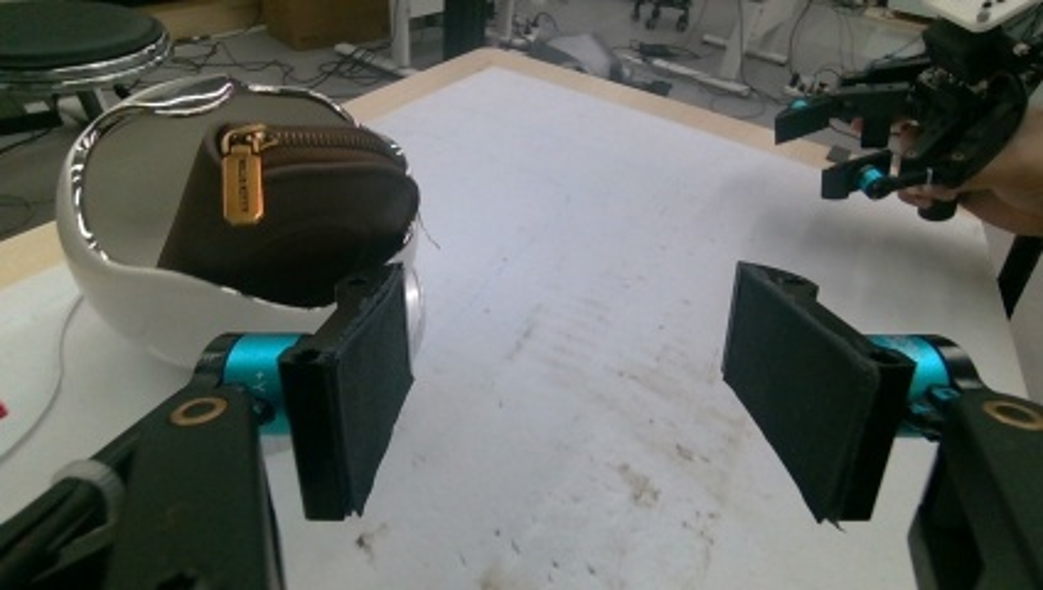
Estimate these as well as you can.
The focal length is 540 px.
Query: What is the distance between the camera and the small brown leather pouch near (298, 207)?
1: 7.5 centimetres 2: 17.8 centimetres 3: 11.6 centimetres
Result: 2
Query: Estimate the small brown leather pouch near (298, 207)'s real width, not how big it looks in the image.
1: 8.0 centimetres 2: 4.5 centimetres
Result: 1
